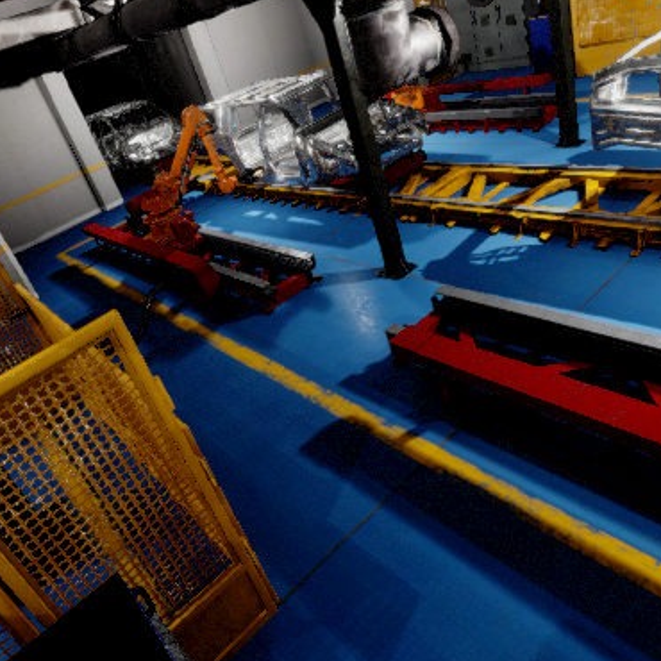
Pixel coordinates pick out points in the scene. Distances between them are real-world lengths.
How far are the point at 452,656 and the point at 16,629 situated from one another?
7.12ft

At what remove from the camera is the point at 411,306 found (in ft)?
20.2

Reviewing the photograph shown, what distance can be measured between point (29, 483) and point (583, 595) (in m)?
2.89

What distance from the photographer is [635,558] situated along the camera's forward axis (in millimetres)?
3367

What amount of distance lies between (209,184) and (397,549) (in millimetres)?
10245

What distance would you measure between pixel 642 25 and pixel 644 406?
978 centimetres

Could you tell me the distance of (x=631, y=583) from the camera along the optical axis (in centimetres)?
326

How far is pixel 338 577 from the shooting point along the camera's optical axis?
3745mm

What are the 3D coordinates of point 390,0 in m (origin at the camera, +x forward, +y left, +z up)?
(4.31, -0.45, 2.57)

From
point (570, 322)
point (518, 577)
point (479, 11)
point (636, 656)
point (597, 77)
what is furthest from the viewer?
point (479, 11)

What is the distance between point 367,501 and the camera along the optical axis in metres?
4.18

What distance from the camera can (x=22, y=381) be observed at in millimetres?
2302

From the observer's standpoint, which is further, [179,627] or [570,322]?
[570,322]

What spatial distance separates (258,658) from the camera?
345 centimetres

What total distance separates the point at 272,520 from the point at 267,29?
1476cm

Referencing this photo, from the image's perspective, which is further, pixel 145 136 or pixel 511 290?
pixel 145 136

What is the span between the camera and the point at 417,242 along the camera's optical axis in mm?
7377

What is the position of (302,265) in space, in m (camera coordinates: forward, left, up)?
(7.14, 0.37, 0.84)

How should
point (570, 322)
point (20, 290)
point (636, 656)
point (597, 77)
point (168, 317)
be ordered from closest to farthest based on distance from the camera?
point (636, 656), point (570, 322), point (597, 77), point (20, 290), point (168, 317)

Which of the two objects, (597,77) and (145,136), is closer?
(597,77)

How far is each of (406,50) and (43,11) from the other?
24.3ft

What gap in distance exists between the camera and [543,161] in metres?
8.39

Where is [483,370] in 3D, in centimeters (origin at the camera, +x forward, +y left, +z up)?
(405, -104, -26)
